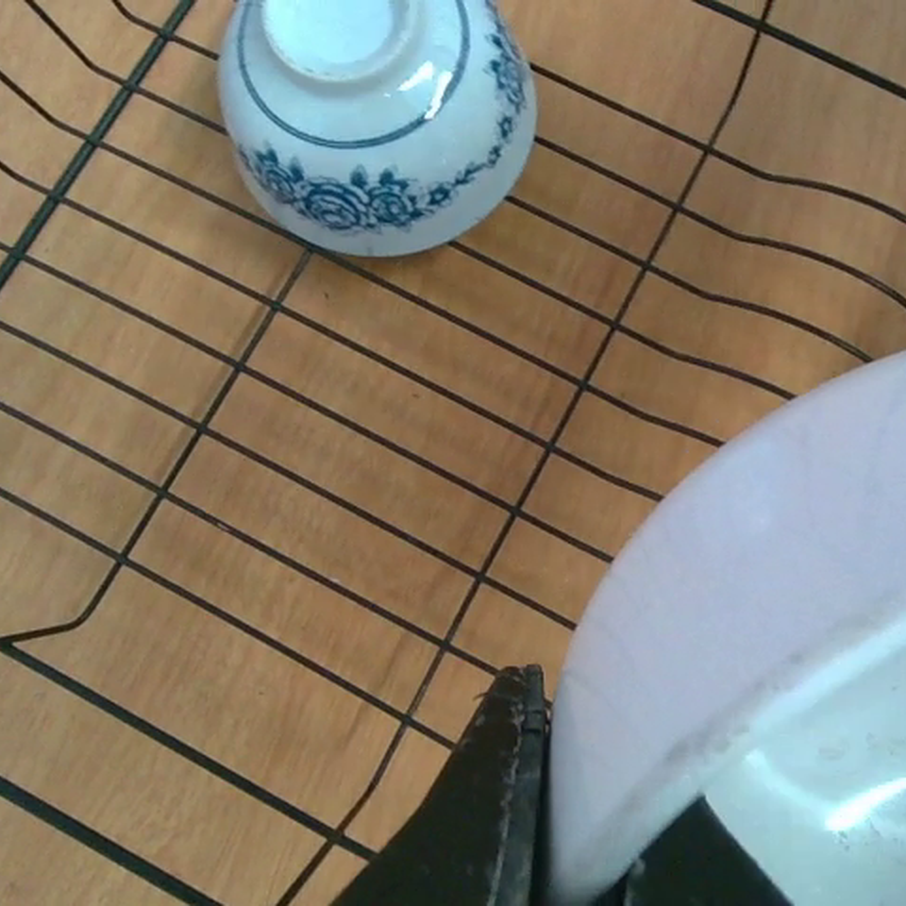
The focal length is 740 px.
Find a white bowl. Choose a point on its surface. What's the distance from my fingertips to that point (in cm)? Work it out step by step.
Where the fingertips would meet: at (566, 709), depth ≈ 9.5 cm
White bowl: at (382, 114), depth ≈ 23.3 cm
Ahead = object depth - fingertip depth = 23.3 - 9.5 = 13.8 cm
Right of the fingertips ≈ -5.7 cm
Down from the fingertips ≈ -13.9 cm
Distance = √(ahead² + right² + down²) = √(13.8² + (-5.7)² + (-13.9)²) = 20.4 cm
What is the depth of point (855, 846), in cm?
11.9
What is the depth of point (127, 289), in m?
0.297
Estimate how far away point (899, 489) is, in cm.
6.0
